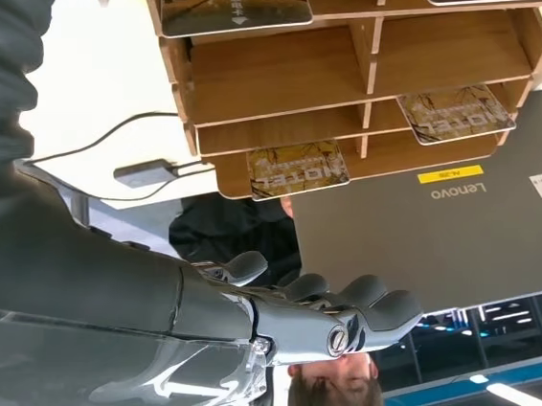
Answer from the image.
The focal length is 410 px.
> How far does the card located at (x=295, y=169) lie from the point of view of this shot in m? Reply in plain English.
As far as I can tell, the card located at (x=295, y=169) is 0.228 m from the camera.
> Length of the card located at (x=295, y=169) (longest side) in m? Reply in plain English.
Measured along its longest side, the card located at (x=295, y=169) is about 0.052 m.
